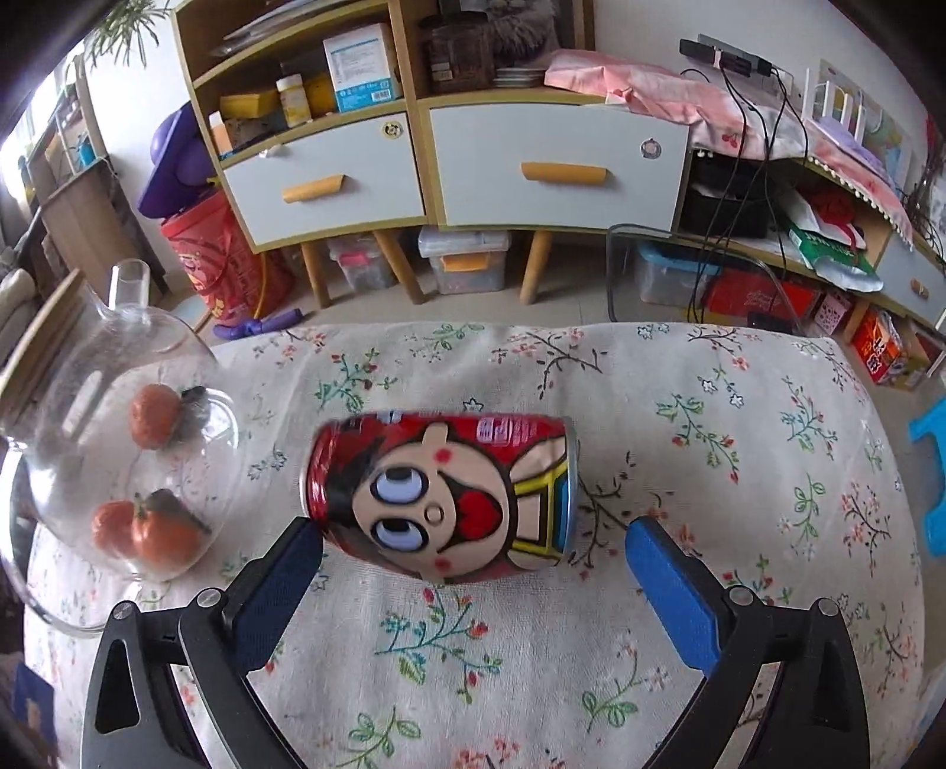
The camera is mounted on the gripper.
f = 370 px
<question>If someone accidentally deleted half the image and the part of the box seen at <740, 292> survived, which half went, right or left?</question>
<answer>left</answer>
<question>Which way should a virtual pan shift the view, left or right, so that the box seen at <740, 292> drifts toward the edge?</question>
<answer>left</answer>
